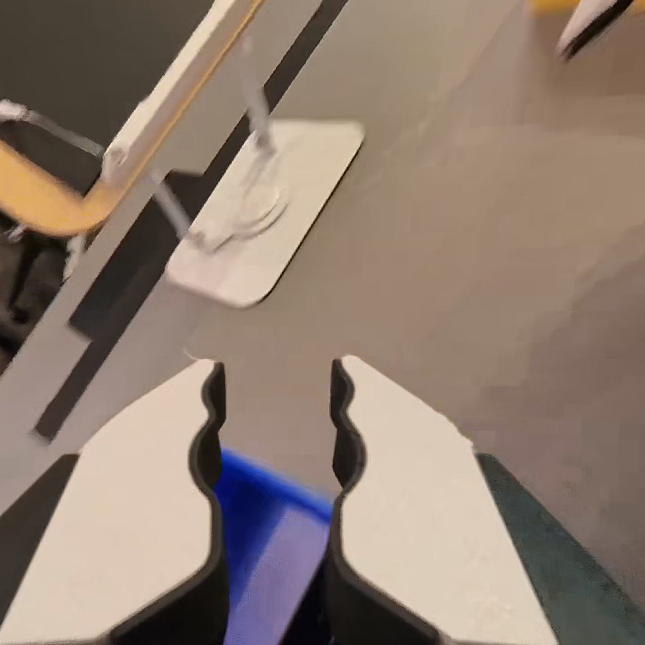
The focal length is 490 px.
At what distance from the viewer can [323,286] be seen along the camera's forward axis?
468 millimetres

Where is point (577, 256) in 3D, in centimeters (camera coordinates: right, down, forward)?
(17.6, -4.0, 37.9)

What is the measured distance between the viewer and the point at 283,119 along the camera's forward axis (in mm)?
632

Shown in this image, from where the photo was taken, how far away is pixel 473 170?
1.520 ft

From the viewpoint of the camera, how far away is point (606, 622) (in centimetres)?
6.2

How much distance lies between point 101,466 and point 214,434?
0.073 ft

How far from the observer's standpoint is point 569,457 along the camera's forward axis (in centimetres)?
30.8

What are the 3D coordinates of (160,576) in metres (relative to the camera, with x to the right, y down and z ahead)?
(-0.023, 0.036, 0.063)

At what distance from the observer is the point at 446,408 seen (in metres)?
0.357

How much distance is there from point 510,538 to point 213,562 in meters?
0.045

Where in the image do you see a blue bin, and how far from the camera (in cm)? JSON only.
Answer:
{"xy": [276, 528], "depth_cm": 35.7}

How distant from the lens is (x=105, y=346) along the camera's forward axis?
1.860 ft

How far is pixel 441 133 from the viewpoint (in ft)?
1.653
